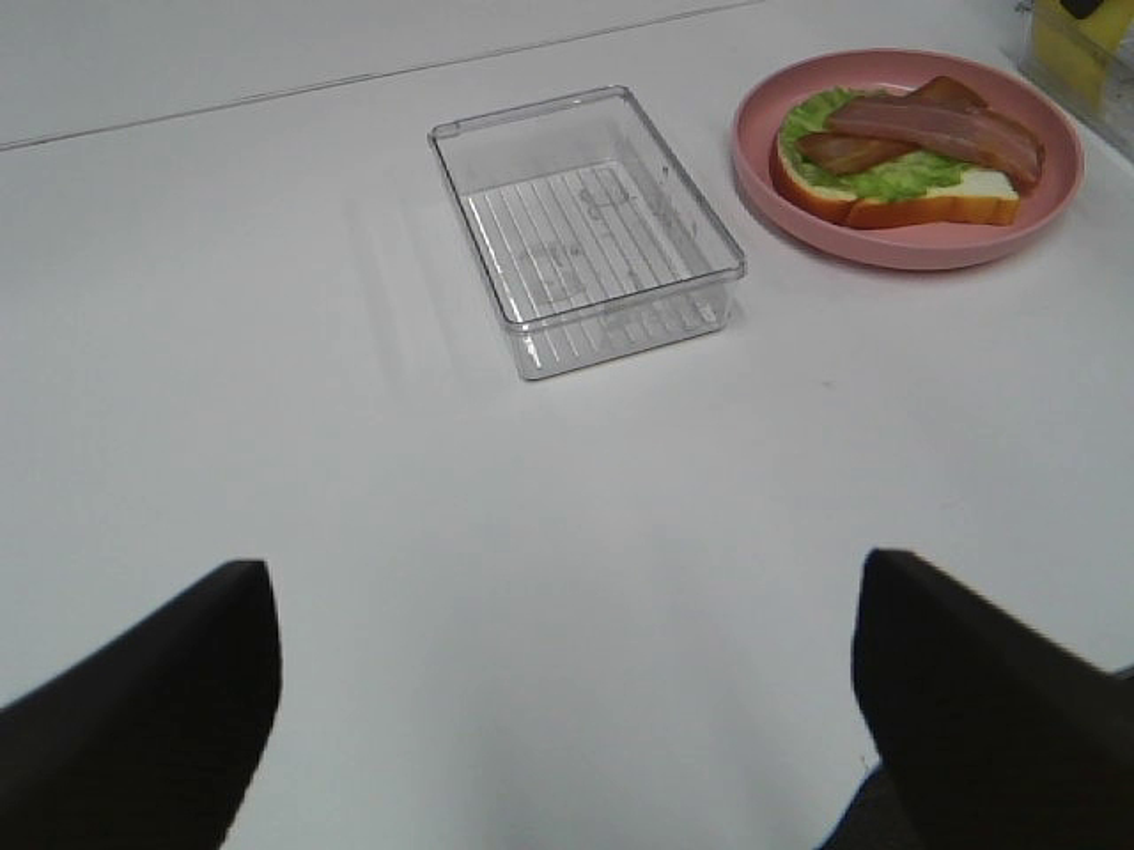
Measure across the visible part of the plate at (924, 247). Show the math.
Physical span ~ 20.4 cm
Opposite edges: (734, 159), (1081, 159)
Span in the image = 1081 - 734 = 347 px
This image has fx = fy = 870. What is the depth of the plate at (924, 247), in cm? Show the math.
Distance = focal length * physical span / span in the image = 870 * 20.4 / 347 = 51.1 cm
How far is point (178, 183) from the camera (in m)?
0.602
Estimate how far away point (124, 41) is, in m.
0.732
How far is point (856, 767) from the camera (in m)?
0.338
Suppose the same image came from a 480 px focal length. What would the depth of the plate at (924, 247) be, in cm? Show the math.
Distance = focal length * physical span / span in the image = 480 * 20.4 / 347 = 28.2 cm
